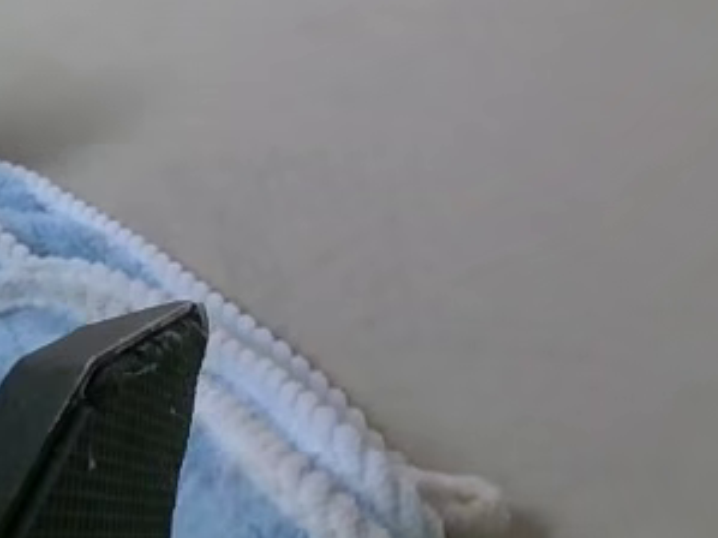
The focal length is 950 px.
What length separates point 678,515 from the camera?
15.4 centimetres

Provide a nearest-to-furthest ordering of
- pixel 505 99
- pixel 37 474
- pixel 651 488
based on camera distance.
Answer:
pixel 37 474 < pixel 651 488 < pixel 505 99

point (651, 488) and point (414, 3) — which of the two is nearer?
point (651, 488)

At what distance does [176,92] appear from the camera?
0.326 meters

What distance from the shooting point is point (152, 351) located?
8.9cm

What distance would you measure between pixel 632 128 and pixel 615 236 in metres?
0.041

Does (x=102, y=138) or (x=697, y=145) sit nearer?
(x=697, y=145)

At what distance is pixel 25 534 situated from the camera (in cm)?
6.4

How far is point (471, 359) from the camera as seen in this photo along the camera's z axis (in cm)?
19.5

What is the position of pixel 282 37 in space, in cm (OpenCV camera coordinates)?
(-2.6, -8.1, 33.6)

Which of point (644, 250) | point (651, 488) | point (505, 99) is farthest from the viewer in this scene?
point (505, 99)

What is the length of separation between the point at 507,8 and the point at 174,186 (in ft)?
0.395

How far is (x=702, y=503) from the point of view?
0.154 m

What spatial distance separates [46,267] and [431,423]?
88mm

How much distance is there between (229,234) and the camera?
0.836ft

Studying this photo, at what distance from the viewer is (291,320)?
221 millimetres

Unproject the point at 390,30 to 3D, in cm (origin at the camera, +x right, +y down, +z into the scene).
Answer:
(1.1, -8.0, 31.6)

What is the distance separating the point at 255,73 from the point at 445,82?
73 mm

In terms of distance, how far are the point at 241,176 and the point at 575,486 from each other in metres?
0.146

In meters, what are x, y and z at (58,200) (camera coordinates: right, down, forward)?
(-0.076, -0.018, 0.251)

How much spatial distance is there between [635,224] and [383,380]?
6.7cm

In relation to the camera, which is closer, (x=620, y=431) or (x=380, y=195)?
(x=620, y=431)

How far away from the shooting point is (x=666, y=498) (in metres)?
0.157
